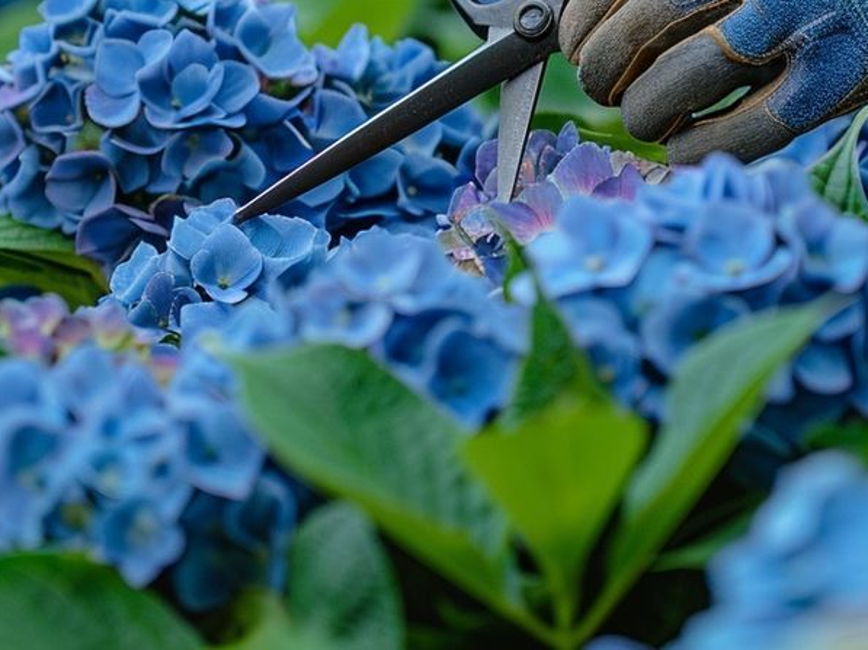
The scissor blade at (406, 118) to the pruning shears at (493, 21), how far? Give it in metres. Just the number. 0.047
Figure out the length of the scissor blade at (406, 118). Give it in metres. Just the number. 0.127
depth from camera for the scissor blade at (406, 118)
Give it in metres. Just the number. 0.900
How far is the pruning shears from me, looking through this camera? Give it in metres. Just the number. 0.911
